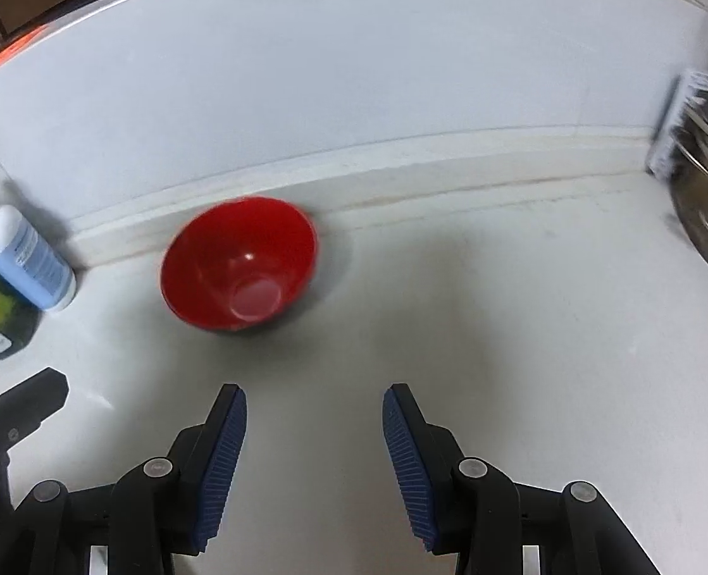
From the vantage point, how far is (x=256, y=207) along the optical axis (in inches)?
11.76

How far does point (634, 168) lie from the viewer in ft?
1.255

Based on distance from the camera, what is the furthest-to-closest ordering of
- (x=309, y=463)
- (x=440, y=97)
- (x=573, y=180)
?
1. (x=573, y=180)
2. (x=440, y=97)
3. (x=309, y=463)

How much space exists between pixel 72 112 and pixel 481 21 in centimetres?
33.6

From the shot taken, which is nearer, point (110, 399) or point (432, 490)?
point (432, 490)

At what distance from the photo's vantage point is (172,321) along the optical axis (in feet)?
1.029

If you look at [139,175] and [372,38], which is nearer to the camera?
[372,38]

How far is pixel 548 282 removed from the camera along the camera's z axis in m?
0.311

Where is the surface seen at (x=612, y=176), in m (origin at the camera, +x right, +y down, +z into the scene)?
(0.315, -0.131, 0.382)

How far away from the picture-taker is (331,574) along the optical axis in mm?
199

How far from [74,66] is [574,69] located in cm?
43.0

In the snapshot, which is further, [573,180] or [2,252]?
[573,180]

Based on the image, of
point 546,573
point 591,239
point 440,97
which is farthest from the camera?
point 591,239

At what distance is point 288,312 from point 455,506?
25.3cm

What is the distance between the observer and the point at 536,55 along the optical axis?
0.892 feet

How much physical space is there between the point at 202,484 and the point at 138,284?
0.327 m

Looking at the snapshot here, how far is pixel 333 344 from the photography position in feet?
0.962

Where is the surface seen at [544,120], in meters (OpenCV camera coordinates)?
(0.195, -0.165, 0.333)

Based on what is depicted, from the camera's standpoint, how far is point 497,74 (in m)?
0.286

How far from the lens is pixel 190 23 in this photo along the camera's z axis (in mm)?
208

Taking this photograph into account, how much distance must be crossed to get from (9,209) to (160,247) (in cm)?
16.5

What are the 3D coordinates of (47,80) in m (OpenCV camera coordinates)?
(-0.232, -0.165, 0.199)

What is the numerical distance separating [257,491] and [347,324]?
0.142 metres
